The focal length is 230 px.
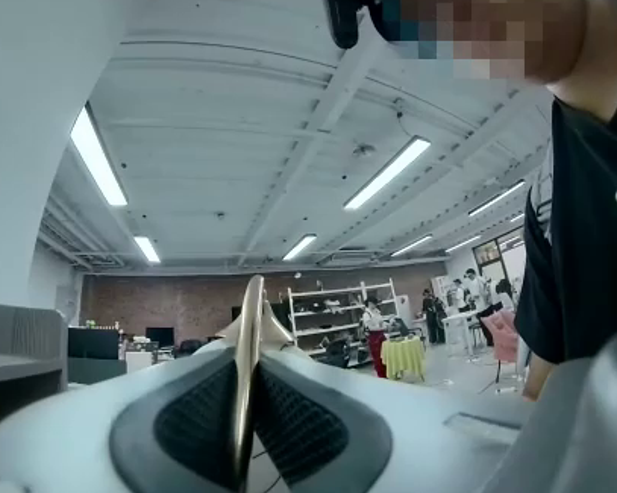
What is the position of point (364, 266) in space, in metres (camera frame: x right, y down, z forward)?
(1.383, 0.481, 5.764)

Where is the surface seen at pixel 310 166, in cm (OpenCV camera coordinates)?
(4.1, -91.9, 257.7)

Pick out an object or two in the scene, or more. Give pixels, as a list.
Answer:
- brass stem [247,373]

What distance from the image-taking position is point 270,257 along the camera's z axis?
4888 mm

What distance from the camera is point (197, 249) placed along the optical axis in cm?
431.1

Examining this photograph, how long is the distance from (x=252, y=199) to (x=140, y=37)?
228.4 cm

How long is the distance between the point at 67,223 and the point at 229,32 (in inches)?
133.15

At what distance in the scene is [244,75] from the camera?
135.2 centimetres

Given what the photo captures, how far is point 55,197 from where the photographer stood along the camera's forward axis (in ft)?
5.253

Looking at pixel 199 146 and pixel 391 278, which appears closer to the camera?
pixel 199 146

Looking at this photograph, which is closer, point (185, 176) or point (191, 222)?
point (185, 176)

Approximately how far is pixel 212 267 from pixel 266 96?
3.946m

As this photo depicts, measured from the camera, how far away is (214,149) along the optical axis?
6.442 feet

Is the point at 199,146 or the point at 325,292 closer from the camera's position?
the point at 199,146

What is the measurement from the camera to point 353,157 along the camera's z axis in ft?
8.472

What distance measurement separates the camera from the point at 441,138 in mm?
2563

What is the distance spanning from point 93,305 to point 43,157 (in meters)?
5.429

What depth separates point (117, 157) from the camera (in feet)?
5.310
